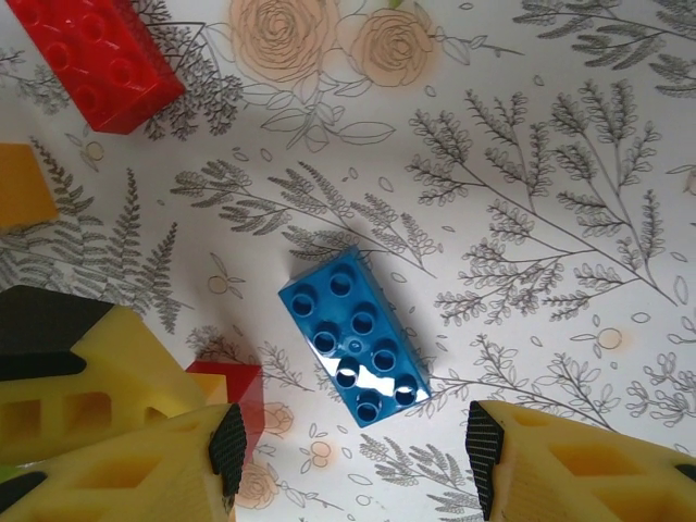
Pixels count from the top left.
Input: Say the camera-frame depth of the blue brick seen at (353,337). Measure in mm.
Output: Estimated at 157 mm.
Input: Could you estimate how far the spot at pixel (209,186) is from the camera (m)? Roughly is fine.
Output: It's 0.17 m away.
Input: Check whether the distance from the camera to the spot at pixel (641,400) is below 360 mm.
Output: yes
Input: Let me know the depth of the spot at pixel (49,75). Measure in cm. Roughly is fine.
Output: Around 17 cm.
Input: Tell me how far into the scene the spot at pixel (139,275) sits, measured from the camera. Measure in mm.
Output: I'd estimate 182 mm.
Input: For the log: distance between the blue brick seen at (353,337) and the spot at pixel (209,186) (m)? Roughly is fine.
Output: Straight line: 0.08 m.
